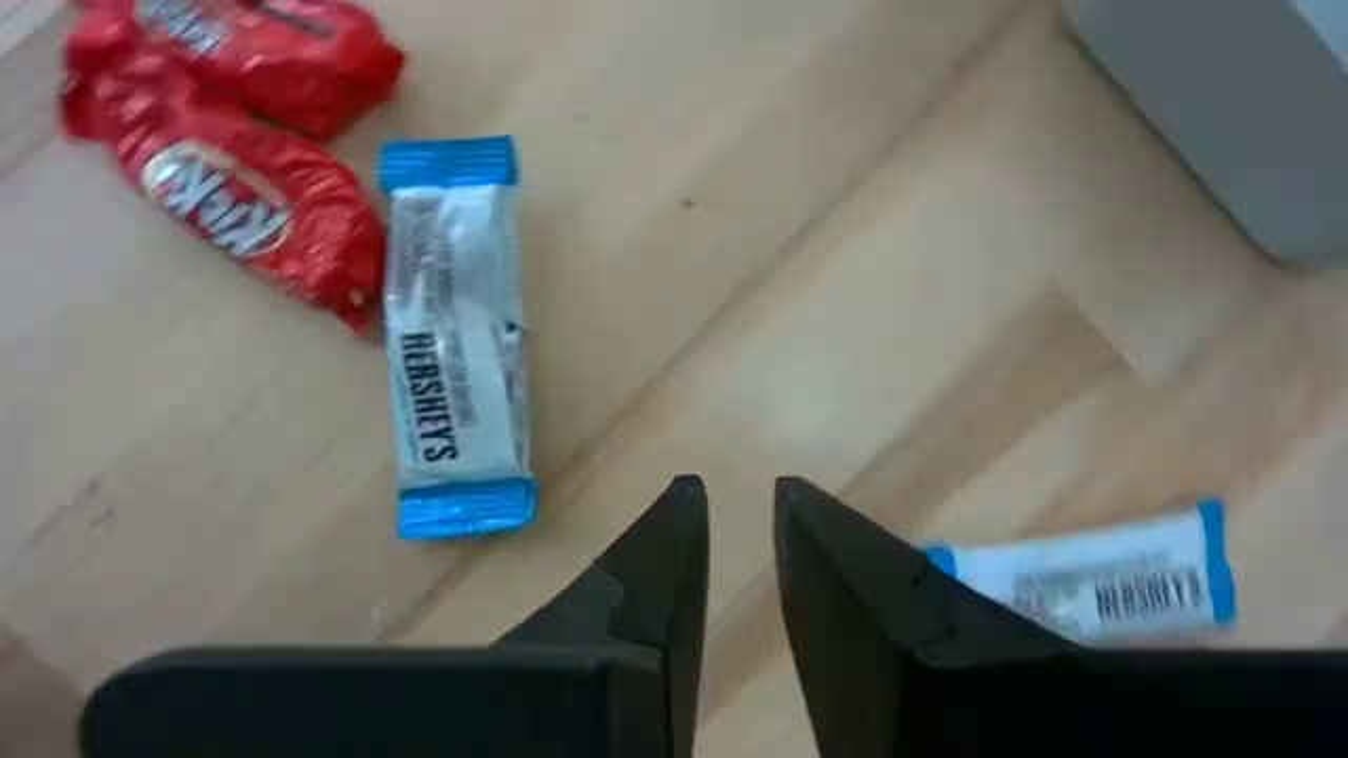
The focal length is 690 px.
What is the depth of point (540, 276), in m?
0.174
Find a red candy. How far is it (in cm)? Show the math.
Location: (249, 186)
Edges: (67, 73), (382, 268)
Apparent size = √((382 - 67)² + (268 - 73)²) = 370 px
Actual size ≈ 8.1 cm
Distance from the camera = focal length · actual size / apparent size = 690 · 8.1 / 370 = 15.1 cm
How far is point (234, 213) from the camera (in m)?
0.152
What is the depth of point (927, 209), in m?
0.185
